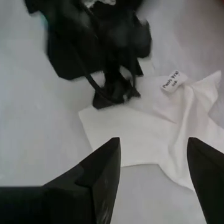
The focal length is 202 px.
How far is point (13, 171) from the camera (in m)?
0.408
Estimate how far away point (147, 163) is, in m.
0.399
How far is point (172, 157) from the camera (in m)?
0.400
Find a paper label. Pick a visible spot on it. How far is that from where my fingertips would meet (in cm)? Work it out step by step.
Where the fingertips would meet: pixel (154, 146), depth: about 10.9 cm
Paper label: pixel (170, 81), depth: about 43.7 cm
Forward = object depth - fingertip depth = 43.7 - 10.9 = 32.8 cm
Right of the fingertips: about 6.6 cm
Down from the fingertips: about -8.6 cm
Straight-line distance = sqrt(forward^2 + right^2 + down^2) = sqrt(32.8^2 + 6.6^2 + (-8.6)^2) = 34.5 cm
